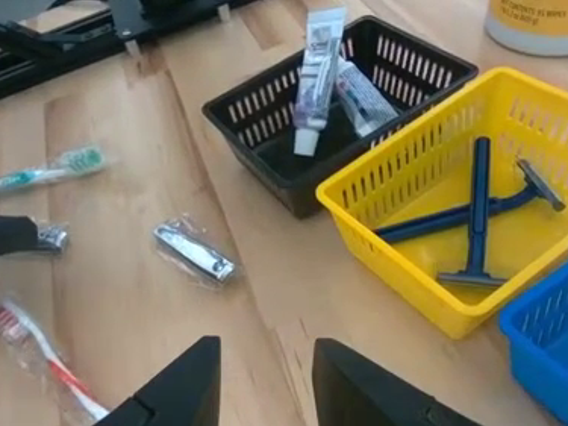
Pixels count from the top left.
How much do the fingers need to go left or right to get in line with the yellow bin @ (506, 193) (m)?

0.168m right, more or less.

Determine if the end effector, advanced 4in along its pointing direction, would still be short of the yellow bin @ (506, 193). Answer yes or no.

Yes

